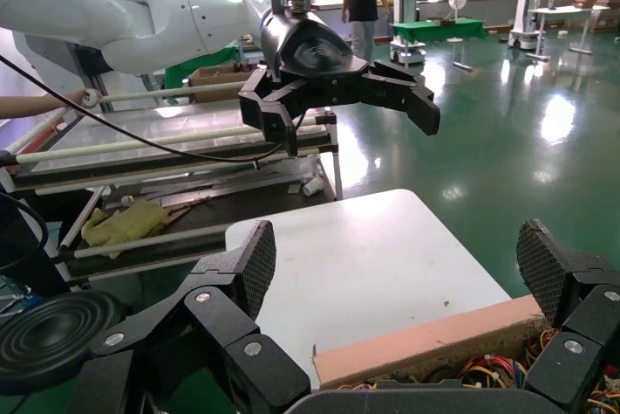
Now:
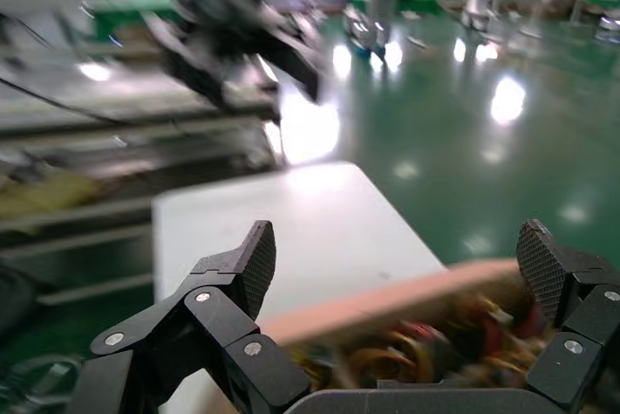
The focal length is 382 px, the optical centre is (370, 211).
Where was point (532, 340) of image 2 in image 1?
[616, 377]
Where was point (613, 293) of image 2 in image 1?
on the gripper
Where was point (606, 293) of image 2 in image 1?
on the gripper
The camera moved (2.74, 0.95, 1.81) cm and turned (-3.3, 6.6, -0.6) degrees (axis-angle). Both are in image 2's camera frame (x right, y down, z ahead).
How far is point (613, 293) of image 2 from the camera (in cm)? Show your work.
In image 1: it moves with the camera, so can't triangulate
Estimated depth ≈ 9.8 cm
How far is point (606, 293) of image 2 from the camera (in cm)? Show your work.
In image 1: it moves with the camera, so can't triangulate
Estimated depth ≈ 9.8 cm
